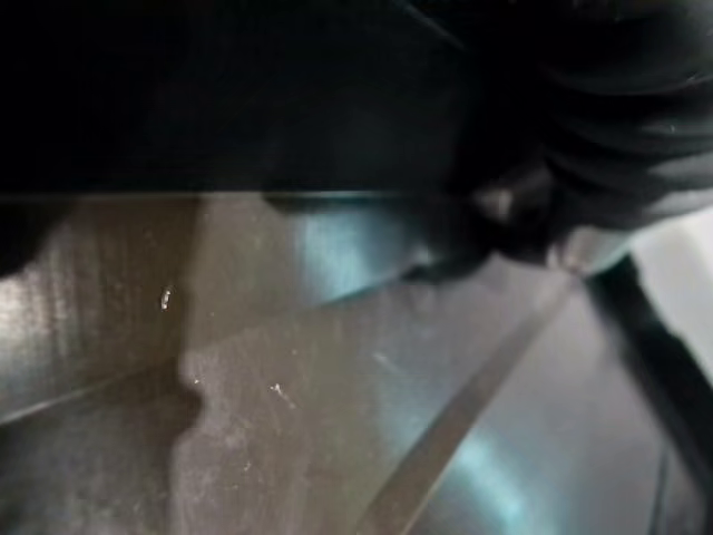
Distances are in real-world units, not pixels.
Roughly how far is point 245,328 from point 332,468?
41 mm

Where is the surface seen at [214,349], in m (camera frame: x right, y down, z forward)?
(-0.032, 0.015, 0.071)

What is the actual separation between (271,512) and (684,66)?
0.134 metres

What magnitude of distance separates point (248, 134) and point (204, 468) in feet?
0.228

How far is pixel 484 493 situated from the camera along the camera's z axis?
108 millimetres

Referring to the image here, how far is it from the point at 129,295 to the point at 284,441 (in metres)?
0.045

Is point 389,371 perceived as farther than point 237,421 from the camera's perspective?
Yes

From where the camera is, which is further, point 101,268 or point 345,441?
point 345,441

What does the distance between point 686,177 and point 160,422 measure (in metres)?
0.160

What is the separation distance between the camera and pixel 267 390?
77 mm

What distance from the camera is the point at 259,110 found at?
0.074 metres

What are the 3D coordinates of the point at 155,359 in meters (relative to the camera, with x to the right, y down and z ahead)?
(-0.040, 0.016, 0.064)

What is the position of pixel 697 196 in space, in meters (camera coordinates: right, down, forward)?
(0.116, -0.028, 0.117)

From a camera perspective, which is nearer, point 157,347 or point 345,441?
point 157,347

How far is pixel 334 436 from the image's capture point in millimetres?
86

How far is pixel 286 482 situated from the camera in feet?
0.245

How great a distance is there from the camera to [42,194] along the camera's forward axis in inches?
2.23

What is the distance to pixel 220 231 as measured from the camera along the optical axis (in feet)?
0.249

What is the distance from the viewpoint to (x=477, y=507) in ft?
0.344

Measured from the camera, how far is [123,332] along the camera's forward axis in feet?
0.202

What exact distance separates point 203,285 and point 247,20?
2.10 inches
